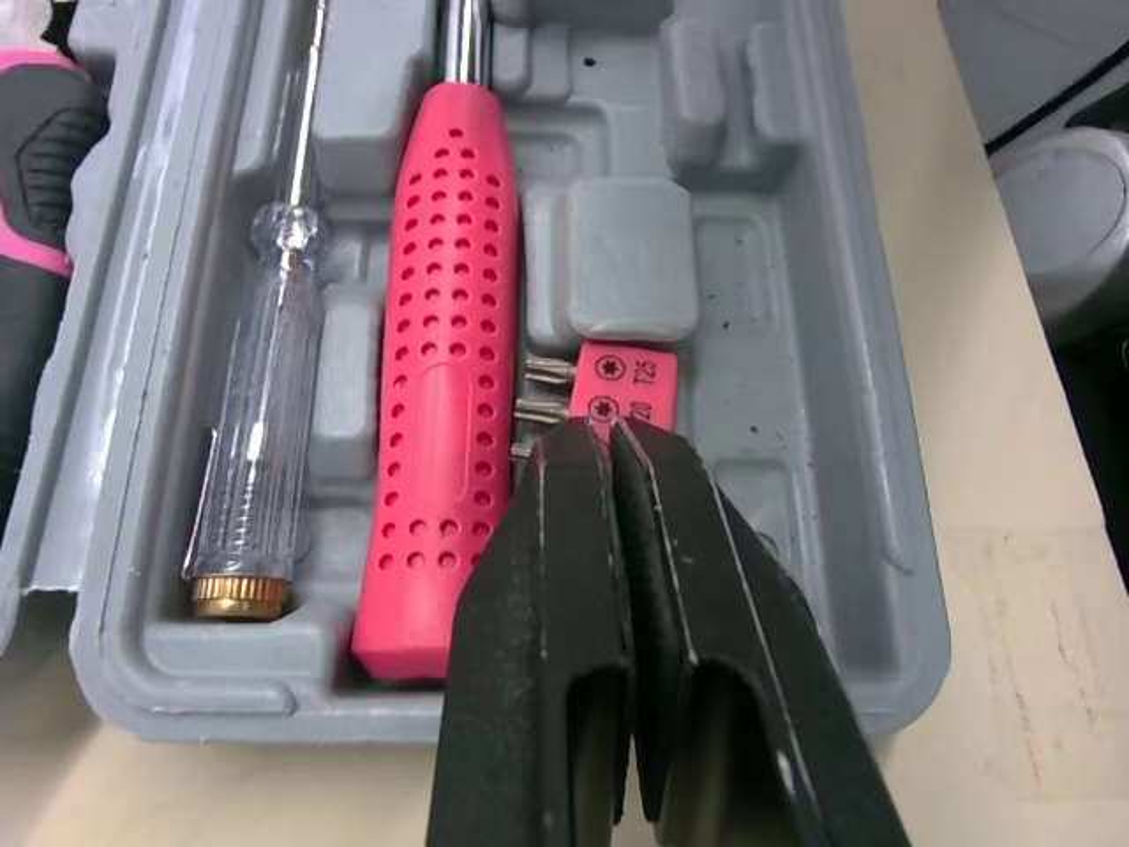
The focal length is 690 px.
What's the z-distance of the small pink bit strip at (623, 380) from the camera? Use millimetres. 115mm, roughly.
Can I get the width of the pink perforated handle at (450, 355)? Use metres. That'd be about 0.022m.
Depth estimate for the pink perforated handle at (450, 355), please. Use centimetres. Estimated at 11.1cm.
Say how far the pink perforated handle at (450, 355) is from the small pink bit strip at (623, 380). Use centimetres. Just about 2.9cm.
